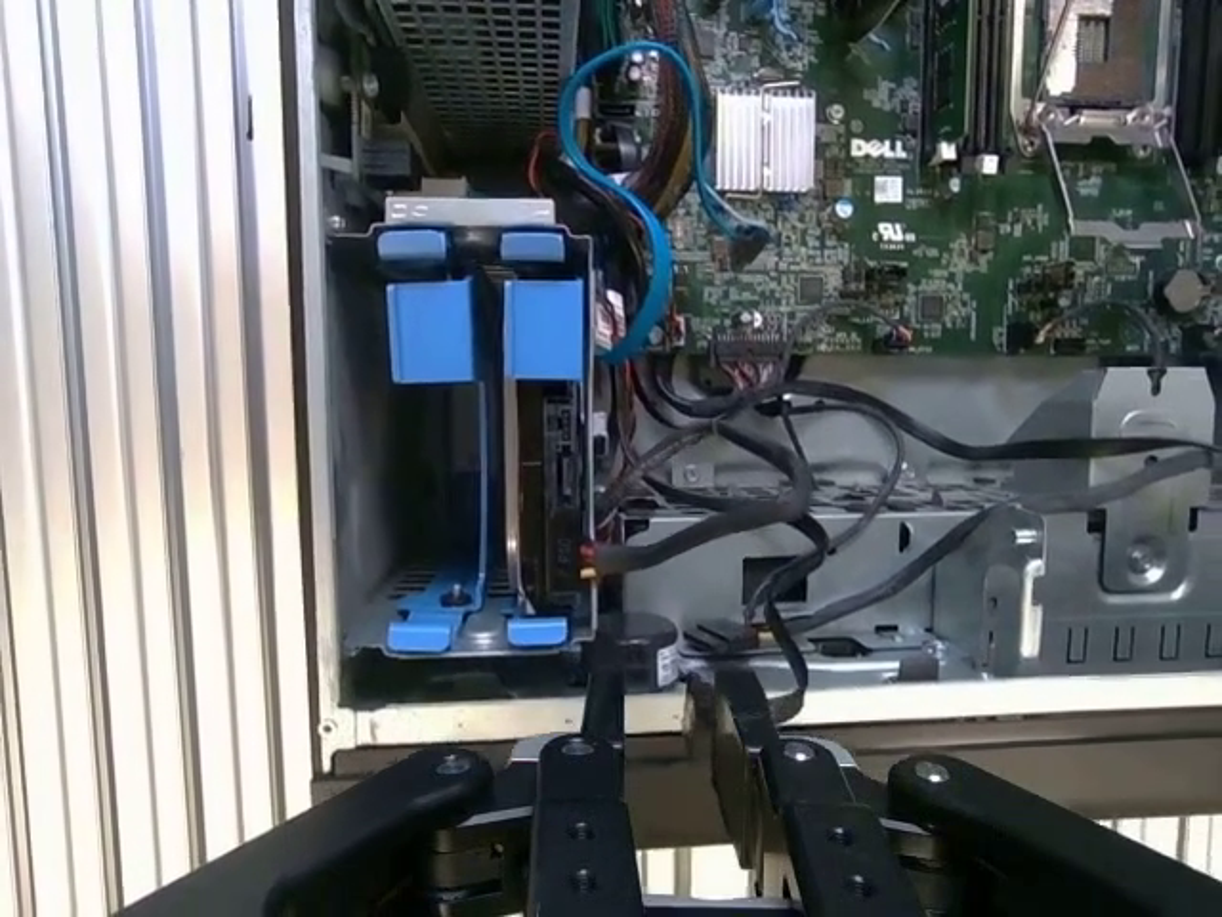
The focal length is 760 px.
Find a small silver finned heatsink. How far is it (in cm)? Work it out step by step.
Location: (766, 128)
Edges: (765, 88), (765, 191)
Apparent size = 191 - 88 = 103 px
True size ≈ 4.3 cm
Depth = focal length · true size / apparent size = 760 · 4.3 / 103 = 31.7 cm
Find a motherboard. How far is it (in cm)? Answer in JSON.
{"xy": [978, 211], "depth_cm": 34.4}
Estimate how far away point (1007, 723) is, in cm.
21.1
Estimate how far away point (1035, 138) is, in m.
0.34
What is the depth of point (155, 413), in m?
0.34
